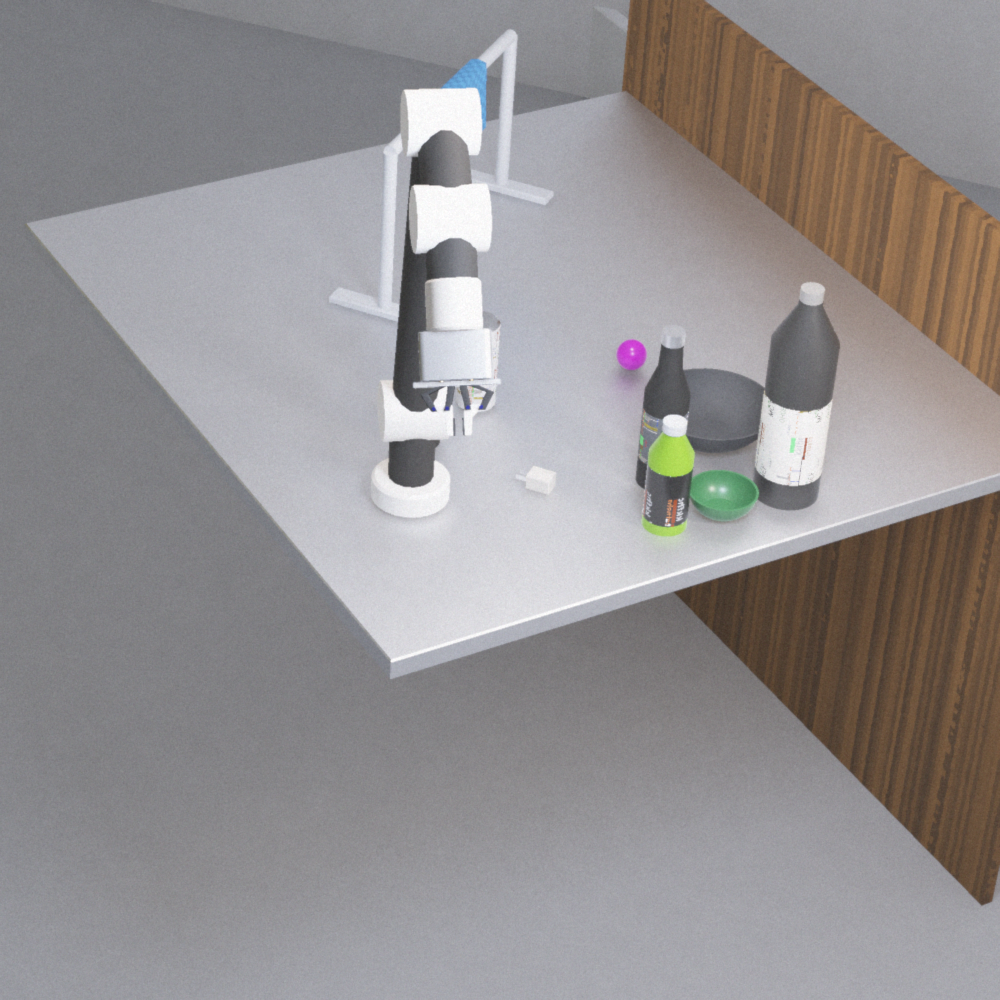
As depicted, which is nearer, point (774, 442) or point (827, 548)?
point (774, 442)

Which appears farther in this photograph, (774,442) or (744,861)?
(744,861)

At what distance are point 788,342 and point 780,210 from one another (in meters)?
0.79

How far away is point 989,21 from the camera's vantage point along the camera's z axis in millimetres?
6105

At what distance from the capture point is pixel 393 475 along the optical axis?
3783 millimetres

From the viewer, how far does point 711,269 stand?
14.233 feet

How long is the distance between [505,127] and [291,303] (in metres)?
0.47

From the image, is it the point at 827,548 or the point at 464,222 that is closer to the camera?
the point at 464,222

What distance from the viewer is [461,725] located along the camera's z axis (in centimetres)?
474.3

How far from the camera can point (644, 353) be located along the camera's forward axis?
4083 mm

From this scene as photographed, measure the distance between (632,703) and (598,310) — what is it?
844 mm

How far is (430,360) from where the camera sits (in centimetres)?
334.9

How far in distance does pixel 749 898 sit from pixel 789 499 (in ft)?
2.81

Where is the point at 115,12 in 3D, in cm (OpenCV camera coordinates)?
(-87.7, -111.1, 674.0)

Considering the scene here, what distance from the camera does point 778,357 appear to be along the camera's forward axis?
3733 mm

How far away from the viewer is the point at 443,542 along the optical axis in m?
3.75

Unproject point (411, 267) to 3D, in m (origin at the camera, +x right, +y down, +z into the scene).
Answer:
(-0.106, -0.278, 3.540)

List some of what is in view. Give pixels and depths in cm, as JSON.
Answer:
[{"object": "plug", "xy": [538, 479], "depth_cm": 383.7}]
